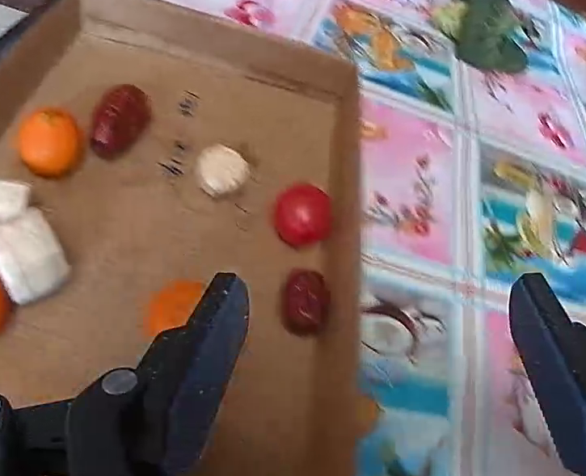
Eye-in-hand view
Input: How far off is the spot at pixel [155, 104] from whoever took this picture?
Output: About 29 cm.
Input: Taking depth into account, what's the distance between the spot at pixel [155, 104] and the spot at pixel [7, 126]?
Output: Just about 9 cm.
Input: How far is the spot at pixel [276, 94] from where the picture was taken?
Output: Close to 33 cm.
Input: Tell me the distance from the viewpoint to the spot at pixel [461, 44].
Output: I'd estimate 42 cm.
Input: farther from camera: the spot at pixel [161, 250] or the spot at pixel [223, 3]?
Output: The spot at pixel [223, 3], I'd say.
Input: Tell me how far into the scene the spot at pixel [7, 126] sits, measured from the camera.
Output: Looks like 25 cm.
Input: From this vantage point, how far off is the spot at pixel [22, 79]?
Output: That's 25 cm.
